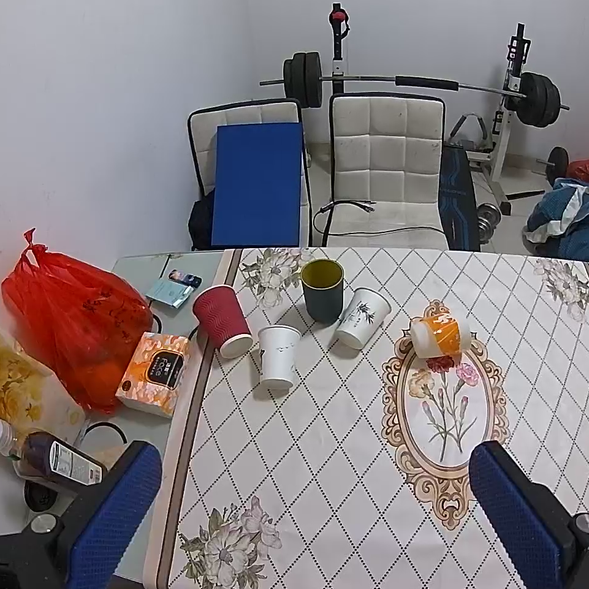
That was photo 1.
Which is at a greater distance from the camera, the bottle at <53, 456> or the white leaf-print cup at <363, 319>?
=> the white leaf-print cup
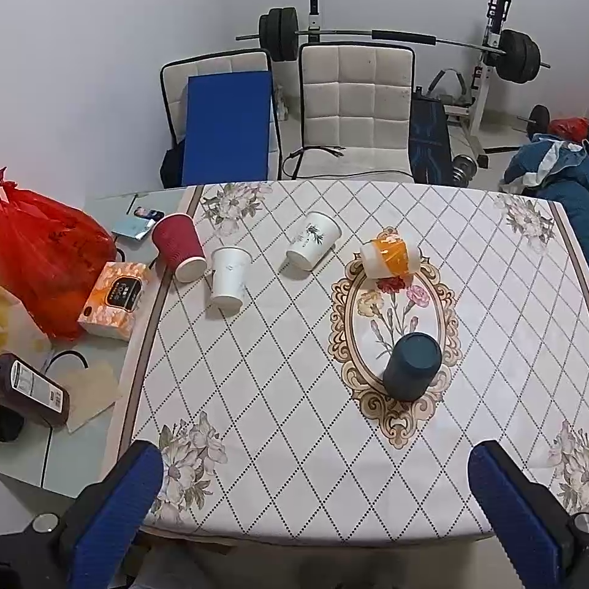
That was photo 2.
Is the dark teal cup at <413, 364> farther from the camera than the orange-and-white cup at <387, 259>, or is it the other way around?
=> the orange-and-white cup
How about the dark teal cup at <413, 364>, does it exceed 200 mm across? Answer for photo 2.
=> no
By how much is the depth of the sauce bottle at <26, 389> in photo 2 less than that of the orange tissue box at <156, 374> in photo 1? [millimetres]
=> 145 mm
